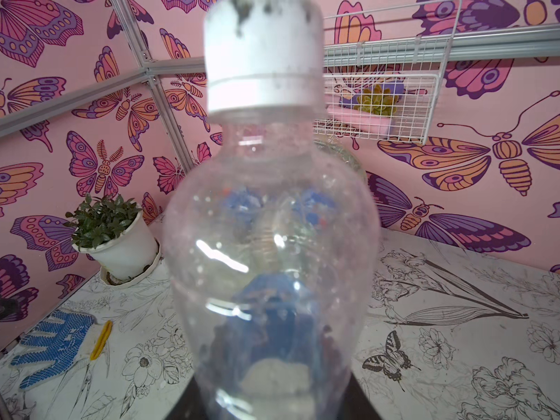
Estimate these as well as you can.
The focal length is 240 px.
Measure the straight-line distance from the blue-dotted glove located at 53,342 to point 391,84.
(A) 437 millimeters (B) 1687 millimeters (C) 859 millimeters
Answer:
(C) 859 millimeters
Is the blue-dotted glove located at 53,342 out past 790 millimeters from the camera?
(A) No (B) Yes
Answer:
(A) No
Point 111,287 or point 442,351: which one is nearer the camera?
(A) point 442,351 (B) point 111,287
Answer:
(A) point 442,351
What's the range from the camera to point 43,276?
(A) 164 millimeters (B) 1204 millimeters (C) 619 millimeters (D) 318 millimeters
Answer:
(C) 619 millimeters
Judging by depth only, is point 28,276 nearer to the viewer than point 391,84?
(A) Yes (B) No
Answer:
(B) No
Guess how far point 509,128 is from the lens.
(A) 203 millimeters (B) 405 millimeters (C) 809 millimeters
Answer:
(B) 405 millimeters
